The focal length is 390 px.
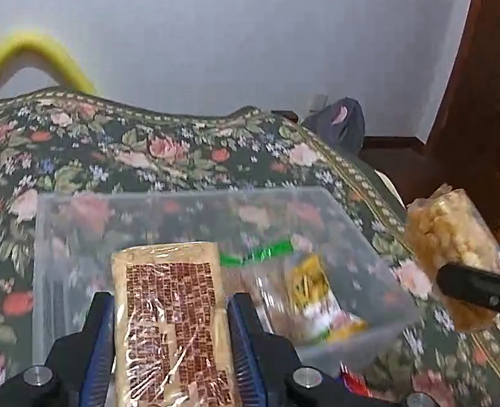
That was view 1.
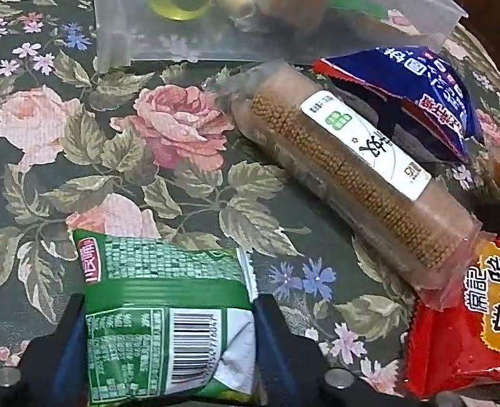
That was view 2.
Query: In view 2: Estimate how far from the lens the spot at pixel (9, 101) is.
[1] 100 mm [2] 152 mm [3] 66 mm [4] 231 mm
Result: 2
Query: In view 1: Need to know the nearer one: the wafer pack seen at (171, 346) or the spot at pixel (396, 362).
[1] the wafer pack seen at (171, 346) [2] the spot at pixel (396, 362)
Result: 1
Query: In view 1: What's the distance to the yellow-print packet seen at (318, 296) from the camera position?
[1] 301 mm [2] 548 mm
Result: 1
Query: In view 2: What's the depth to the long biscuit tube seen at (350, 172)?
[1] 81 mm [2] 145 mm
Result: 2
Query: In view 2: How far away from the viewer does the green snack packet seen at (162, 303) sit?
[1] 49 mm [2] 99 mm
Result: 2
